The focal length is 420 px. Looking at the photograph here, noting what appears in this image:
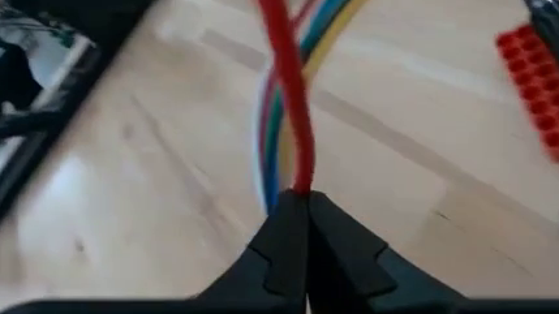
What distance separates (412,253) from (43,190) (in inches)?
18.24

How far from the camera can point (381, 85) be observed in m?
0.250

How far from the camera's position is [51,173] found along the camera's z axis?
0.513 m

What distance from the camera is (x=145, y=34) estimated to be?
509 mm

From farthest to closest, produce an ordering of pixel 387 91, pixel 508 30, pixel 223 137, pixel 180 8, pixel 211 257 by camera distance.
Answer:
pixel 180 8
pixel 223 137
pixel 211 257
pixel 387 91
pixel 508 30

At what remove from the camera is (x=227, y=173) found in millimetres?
304

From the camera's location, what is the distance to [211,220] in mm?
294

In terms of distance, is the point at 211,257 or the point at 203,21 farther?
the point at 203,21

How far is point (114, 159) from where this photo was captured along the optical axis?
16.69 inches

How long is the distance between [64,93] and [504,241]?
528 millimetres

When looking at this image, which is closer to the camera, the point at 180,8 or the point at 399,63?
the point at 399,63

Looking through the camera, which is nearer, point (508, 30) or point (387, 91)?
point (508, 30)

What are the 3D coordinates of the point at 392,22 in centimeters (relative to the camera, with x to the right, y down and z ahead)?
(7.1, -8.4, 26.3)

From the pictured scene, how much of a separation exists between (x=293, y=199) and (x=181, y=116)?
297 mm

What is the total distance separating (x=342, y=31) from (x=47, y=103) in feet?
1.412

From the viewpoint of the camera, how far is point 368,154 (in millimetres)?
237

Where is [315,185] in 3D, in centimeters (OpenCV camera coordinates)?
(2.1, 1.6, 25.0)

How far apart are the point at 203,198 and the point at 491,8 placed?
0.715 feet

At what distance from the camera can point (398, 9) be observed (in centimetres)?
26.5

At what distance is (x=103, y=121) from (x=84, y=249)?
0.157m

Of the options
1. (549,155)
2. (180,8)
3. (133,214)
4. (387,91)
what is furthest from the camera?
(180,8)

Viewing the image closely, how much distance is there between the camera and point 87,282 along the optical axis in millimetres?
361

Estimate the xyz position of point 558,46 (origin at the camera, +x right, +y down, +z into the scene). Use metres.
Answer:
(0.115, -0.046, 0.174)
